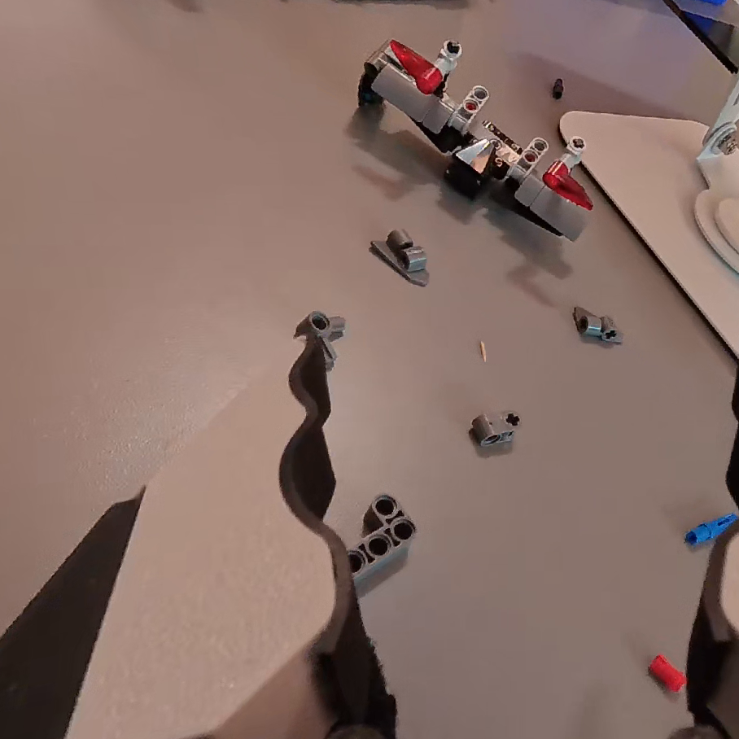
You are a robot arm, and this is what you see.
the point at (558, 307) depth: 257 mm.
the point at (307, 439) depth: 104 mm.
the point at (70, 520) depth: 165 mm.
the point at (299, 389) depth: 116 mm.
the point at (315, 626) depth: 73 mm.
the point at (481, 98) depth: 279 mm.
